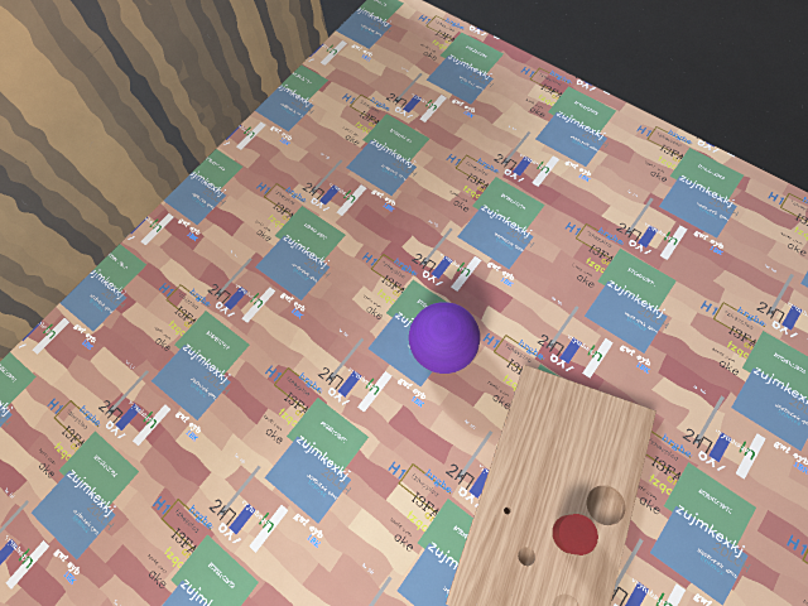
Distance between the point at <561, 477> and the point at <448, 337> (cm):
15.9
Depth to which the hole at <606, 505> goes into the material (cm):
0.9
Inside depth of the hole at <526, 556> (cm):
0.8
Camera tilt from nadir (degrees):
22
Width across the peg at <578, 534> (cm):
3.1
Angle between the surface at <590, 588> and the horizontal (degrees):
0
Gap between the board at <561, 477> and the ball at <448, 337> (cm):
4.8
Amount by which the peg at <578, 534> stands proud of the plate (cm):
3.0
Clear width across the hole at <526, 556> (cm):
1.5
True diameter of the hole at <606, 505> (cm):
3.3
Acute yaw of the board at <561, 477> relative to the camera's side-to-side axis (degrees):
69
